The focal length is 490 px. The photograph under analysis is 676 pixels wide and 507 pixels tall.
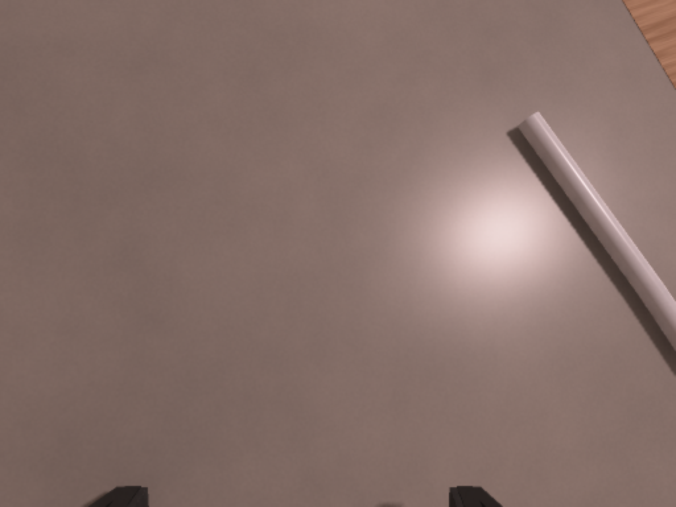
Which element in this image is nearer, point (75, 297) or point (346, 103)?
point (75, 297)

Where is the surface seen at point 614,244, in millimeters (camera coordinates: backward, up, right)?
(-136, 2, 77)

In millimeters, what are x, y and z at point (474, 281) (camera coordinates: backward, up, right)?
(-132, -8, 37)

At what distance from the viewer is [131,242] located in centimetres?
11.9

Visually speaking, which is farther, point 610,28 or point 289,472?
point 610,28

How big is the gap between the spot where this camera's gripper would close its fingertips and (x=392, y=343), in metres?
0.042

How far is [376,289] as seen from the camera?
127mm

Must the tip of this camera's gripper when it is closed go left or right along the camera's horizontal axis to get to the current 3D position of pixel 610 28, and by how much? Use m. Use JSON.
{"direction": "right", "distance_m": 0.099}

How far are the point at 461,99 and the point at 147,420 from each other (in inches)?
4.77

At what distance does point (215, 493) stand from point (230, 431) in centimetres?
1.3

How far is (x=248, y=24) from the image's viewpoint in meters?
0.139

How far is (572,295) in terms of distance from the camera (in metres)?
0.136

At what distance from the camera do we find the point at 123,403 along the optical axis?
4.35 inches

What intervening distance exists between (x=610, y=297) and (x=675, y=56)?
0.090m

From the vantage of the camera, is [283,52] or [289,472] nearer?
[289,472]

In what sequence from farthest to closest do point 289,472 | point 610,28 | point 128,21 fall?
point 610,28
point 128,21
point 289,472

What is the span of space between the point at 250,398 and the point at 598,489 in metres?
0.092

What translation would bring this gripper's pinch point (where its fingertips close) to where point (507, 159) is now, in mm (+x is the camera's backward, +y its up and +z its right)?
(-41, 79, 58)

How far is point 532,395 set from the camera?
0.417 ft

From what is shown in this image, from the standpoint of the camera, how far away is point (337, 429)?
0.117m

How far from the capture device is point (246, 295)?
0.397ft

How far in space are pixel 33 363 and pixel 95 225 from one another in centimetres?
3.4

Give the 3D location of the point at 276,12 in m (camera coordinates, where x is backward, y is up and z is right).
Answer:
(-0.142, 0.070, -0.018)

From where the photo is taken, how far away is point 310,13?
5.65 inches

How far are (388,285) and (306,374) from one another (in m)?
0.031

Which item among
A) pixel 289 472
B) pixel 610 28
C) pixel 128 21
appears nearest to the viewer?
pixel 289 472
